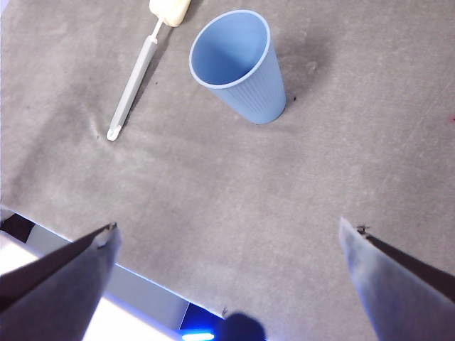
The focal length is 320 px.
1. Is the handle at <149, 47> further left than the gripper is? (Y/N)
Y.
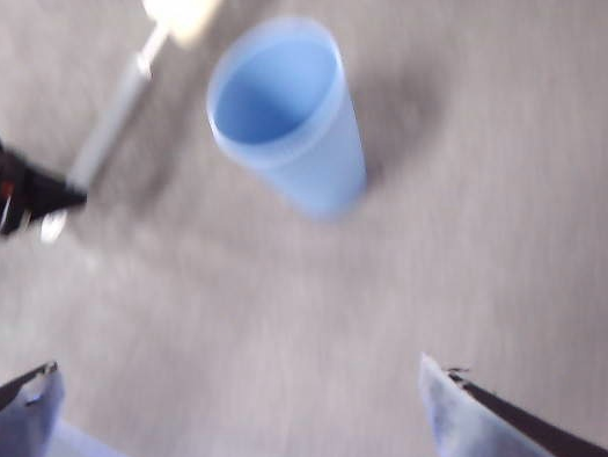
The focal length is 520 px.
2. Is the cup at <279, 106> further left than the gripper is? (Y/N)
N.
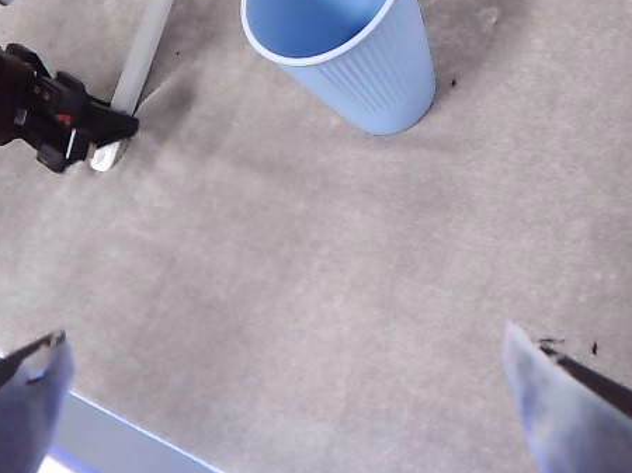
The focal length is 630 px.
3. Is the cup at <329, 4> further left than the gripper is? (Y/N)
N.
